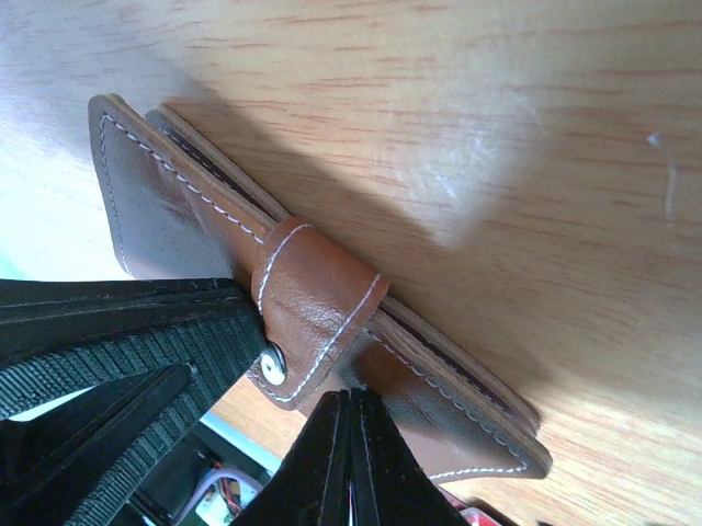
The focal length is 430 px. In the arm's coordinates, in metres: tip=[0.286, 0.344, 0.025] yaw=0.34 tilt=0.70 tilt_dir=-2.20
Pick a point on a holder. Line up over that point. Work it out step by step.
Holder: pixel (439, 374)
Spot straight below the gripper: (390, 358)
Offset right in the picture ~ 0.014 m
Offset up in the picture ~ 0.026 m (measured in the arm's xy plane; from this camera angle, the point appears below the landing spot)
Picture right, in the arm's axes = (cos(yaw), sin(yaw)) = (cos(0.34), sin(0.34)) = (0.943, 0.333)
Picture up, in the arm's axes = (-sin(yaw), cos(yaw)) = (-0.333, 0.943)
Move = offset right * picture right + offset up * picture up = 0.014 * (0.943, 0.333) + 0.026 * (-0.333, 0.943) = (0.005, 0.029) m
Target = tip + move = (0.286, 0.344) + (0.005, 0.029) = (0.291, 0.373) m
Length of the move = sqrt(0.005**2 + 0.029**2) = 0.029 m
Lined up before moving (within 0.02 m)? 0.029 >= 0.02, so no
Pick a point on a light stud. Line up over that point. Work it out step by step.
Light stud: pixel (272, 367)
Spot straight below the gripper: (390, 358)
Offset right in the picture ~ -0.017 m
Offset up in the picture ~ 0.010 m (measured in the arm's xy plane; from this camera angle, the point appears below the landing spot)
Picture right, in the arm's axes = (cos(yaw), sin(yaw)) = (cos(0.34), sin(0.34)) = (0.943, 0.333)
Picture up, in the arm's axes = (-sin(yaw), cos(yaw)) = (-0.333, 0.943)
Move = offset right * picture right + offset up * picture up = -0.017 * (0.943, 0.333) + 0.010 * (-0.333, 0.943) = (-0.019, 0.004) m
Target = tip + move = (0.286, 0.344) + (-0.019, 0.004) = (0.267, 0.348) m
Length of the move = sqrt((-0.019)**2 + 0.004**2) = 0.019 m
Lined up before moving (within 0.02 m)? 0.019 < 0.02, so yes
